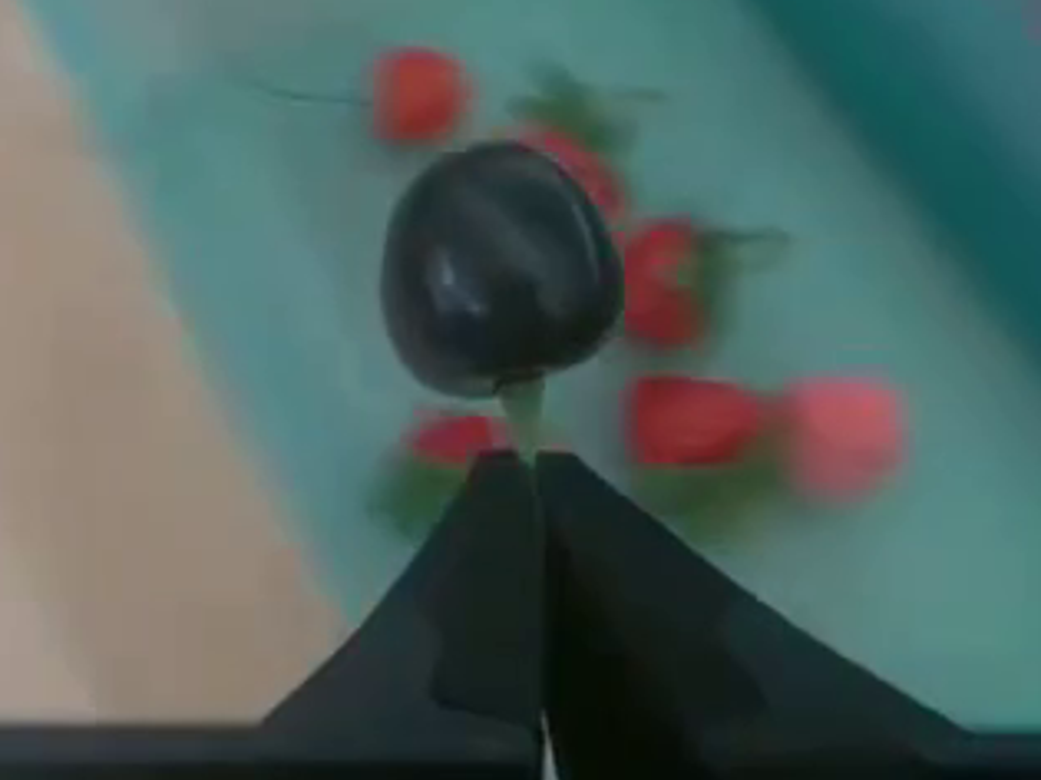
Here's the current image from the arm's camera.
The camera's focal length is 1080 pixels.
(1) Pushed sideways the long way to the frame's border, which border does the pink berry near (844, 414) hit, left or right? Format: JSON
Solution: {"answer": "left"}
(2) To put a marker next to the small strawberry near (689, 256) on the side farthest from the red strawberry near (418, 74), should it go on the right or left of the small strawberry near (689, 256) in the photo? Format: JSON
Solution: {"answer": "right"}
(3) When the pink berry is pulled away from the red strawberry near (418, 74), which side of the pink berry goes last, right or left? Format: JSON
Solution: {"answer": "left"}
